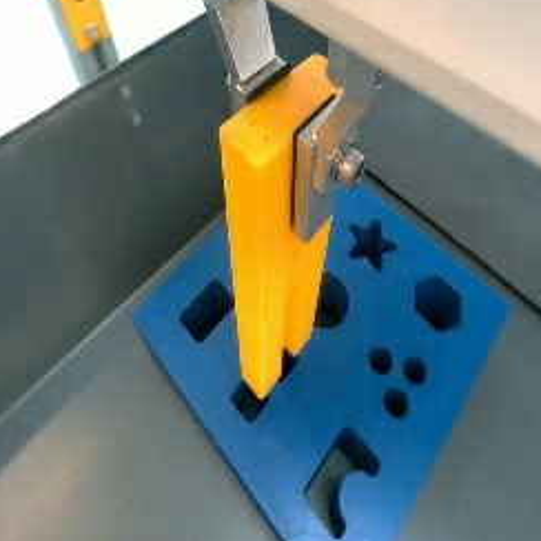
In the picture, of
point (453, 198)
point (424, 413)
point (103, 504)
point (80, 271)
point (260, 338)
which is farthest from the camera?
point (453, 198)

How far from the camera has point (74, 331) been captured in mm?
326

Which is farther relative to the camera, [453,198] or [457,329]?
[453,198]

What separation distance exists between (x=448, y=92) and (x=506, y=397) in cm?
32.0

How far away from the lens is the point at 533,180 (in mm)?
335

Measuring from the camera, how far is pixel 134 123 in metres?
0.31

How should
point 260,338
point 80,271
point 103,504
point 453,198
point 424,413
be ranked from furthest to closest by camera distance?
point 453,198, point 80,271, point 103,504, point 424,413, point 260,338

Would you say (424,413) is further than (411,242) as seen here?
No

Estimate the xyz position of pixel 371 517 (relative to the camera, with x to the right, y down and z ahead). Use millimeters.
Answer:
(66, 121, 225)

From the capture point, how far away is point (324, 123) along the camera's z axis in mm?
111

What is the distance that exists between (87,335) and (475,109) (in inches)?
14.00

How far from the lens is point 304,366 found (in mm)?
270

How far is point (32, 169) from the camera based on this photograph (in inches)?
10.36

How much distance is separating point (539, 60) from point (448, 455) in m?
0.29

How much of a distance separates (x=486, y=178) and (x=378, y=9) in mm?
351

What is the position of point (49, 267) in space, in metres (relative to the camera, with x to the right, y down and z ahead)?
(-0.189, -0.002, 0.294)

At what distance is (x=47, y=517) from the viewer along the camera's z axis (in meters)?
0.27

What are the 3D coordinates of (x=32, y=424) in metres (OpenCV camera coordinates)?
(-0.210, 0.102, 0.301)

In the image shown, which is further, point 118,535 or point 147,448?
point 147,448

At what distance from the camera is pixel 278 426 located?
251 millimetres

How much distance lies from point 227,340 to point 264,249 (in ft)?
0.51

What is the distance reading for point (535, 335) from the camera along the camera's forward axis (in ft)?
1.10

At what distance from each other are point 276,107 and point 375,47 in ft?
0.17
